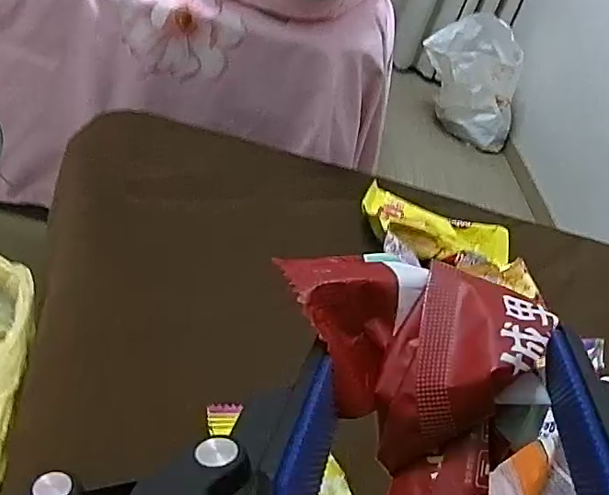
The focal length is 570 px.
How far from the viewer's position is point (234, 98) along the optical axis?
500 millimetres

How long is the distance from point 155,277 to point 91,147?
0.427ft

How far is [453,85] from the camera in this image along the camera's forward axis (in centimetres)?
174.7

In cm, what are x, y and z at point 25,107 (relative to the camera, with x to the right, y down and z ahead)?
(-29.2, -13.2, 51.4)

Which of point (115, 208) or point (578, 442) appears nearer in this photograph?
point (578, 442)

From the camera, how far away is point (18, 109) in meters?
0.518

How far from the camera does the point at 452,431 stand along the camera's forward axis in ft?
0.342

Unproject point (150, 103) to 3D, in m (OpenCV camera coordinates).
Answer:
(-0.148, -0.129, 0.502)

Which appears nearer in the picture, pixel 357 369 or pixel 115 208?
pixel 357 369

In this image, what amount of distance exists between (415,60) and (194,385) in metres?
2.206

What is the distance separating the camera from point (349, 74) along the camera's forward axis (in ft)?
1.624

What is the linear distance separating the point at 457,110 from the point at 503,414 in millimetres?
1840

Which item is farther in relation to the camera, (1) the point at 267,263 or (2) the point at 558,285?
(2) the point at 558,285

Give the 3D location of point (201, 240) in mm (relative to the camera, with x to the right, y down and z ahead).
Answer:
(-62, -4, 336)

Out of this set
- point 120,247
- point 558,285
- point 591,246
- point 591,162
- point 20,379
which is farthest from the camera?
point 591,162

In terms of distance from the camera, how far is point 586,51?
4.821 feet

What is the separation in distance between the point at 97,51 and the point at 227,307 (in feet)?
1.019

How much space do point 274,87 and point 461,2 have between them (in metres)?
1.896

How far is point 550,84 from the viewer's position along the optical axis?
1654mm

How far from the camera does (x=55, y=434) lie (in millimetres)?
210

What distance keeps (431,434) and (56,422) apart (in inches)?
6.88

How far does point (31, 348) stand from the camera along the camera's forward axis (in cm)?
24.0

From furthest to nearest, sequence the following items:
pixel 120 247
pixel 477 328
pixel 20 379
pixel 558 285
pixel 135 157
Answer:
pixel 558 285
pixel 135 157
pixel 120 247
pixel 20 379
pixel 477 328
